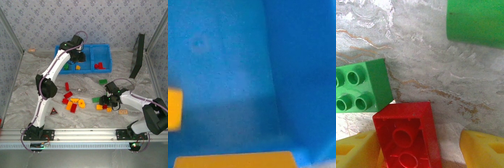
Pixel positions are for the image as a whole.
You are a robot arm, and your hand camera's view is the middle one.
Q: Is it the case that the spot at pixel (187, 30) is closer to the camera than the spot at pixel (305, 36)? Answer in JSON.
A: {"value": false}
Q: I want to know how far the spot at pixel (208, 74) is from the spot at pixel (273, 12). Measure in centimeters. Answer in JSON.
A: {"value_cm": 7.7}
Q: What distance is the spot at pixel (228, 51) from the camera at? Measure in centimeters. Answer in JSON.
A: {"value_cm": 26.0}
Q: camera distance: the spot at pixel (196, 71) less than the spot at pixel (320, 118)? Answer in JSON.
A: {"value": false}
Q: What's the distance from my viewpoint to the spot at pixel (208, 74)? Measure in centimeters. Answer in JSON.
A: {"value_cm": 25.3}
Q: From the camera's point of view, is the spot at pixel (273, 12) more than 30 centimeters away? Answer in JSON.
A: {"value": false}
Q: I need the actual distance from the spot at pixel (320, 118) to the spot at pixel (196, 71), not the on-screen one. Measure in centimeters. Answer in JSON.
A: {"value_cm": 11.6}
